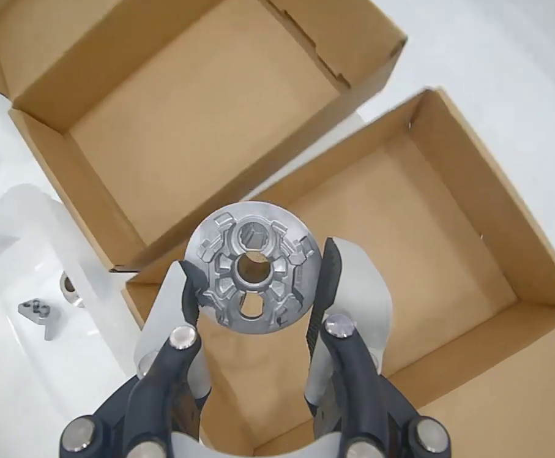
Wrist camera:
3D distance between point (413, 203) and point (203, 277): 0.241 m
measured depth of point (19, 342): 0.330 m
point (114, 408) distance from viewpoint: 0.073 m
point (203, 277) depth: 0.119 m
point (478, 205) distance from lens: 0.262 m
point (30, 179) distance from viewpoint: 0.359 m
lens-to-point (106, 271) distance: 0.251 m
